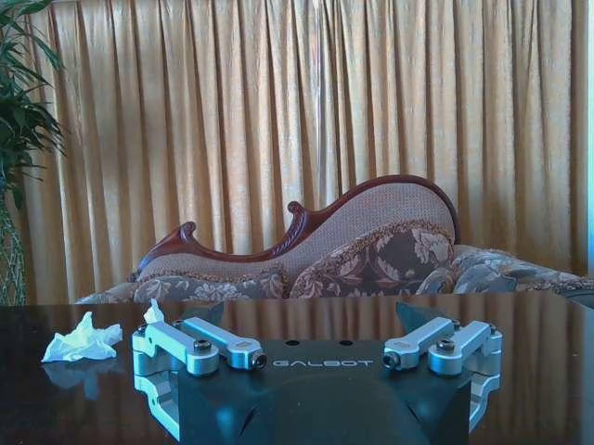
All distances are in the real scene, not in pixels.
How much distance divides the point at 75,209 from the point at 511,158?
9.493 ft

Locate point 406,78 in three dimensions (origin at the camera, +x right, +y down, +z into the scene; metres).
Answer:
(0.724, -0.939, 2.315)

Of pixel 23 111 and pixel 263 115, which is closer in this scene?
pixel 23 111

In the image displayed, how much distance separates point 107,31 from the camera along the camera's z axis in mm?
2372

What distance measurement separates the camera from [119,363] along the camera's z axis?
0.437m

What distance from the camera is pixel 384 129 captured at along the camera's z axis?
2.342m

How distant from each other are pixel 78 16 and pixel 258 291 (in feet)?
7.300

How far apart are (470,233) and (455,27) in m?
1.309

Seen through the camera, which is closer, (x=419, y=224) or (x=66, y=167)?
(x=419, y=224)

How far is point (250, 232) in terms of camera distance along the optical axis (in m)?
2.397

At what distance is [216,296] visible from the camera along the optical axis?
1608mm

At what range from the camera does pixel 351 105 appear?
2340 millimetres

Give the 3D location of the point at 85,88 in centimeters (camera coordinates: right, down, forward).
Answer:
(-138.1, -91.0, 240.4)

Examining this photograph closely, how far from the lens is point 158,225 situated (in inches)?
97.32

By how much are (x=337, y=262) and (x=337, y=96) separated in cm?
123.6

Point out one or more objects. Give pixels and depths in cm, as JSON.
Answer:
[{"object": "paper", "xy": [82, 339], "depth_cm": 44.8}, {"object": "tabletop", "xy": [520, 371], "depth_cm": 37.6}]

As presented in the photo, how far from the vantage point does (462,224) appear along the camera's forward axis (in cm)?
233.1
